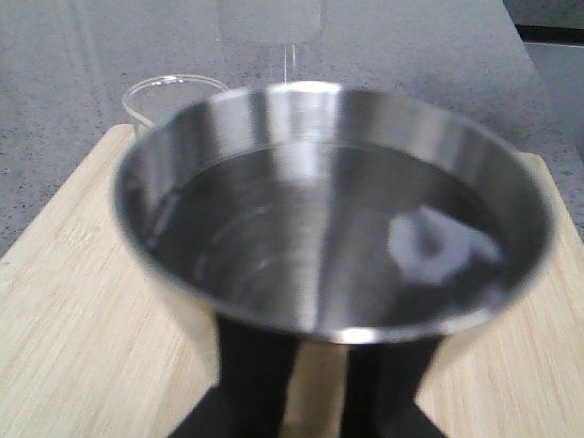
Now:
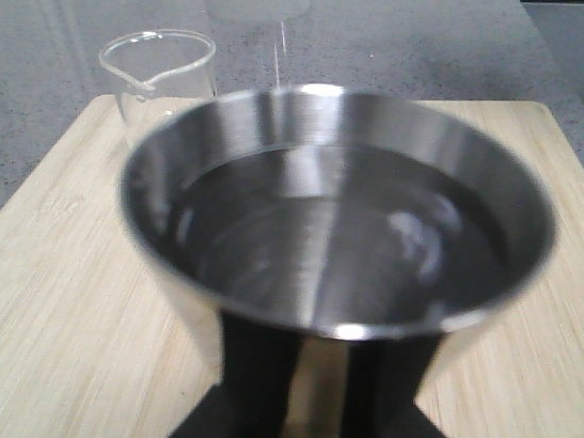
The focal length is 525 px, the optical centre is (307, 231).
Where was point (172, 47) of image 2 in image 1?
[190, 91]
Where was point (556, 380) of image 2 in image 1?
[535, 434]
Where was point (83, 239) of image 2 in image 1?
[98, 270]
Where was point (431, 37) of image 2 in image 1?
[436, 79]
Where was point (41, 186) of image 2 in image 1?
[58, 214]
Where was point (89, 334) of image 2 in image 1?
[100, 365]
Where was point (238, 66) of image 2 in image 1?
hidden
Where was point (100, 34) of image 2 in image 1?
[118, 58]
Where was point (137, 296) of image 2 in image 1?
[146, 329]
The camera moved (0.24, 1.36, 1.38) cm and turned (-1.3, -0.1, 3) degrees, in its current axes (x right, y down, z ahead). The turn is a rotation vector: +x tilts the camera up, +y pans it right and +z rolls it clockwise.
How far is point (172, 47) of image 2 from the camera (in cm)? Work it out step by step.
Same point in image 1: (190, 91)
Lens distortion: small
With the camera's turn undone = (190, 91) rotated by (1.3, 0.1, -3) degrees = (183, 85)
Shift in y = 85 − 47 = 38 px
Pixels from centre = 85 − 231 = -146 px
Depth = (focal length × move down − pixels from centre × move ahead) / shift = (525 × 1.36 − (-146) × 1.38) / 38 = (714 − (-201.48)) / 38 = 915.48 / 38 = 24.1 cm
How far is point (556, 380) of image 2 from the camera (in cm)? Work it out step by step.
Same point in image 1: (535, 434)
Lens distortion: small
With the camera's turn undone = (535, 434) rotated by (1.3, 0.1, -3) degrees = (544, 408)
Shift in y = 408 − 380 = 28 px
Pixels from centre = 408 − 231 = 177 px
Depth = (focal length × move down − pixels from centre × move ahead) / shift = (525 × 1.36 − 177 × 1.38) / 28 = (714 − 244.26) / 28 = 469.74 / 28 = 16.8 cm
